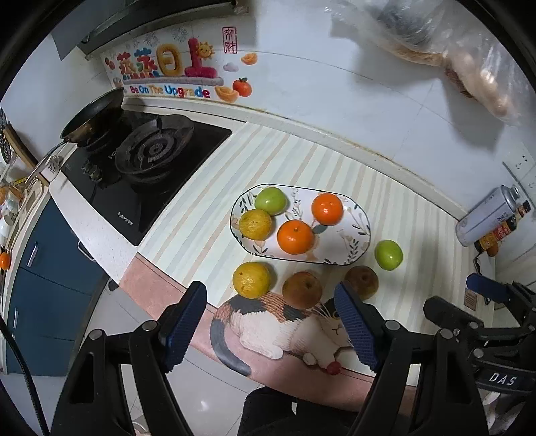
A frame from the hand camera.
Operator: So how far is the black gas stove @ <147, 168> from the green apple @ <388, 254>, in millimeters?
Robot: 579 mm
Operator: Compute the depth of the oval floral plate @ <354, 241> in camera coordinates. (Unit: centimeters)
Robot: 39 cm
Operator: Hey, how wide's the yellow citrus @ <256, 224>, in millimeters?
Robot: 60 mm
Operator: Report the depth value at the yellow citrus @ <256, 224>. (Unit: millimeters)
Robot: 345 mm
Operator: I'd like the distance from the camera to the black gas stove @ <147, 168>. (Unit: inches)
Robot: 17 in
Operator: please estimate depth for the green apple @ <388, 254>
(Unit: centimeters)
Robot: 34 cm
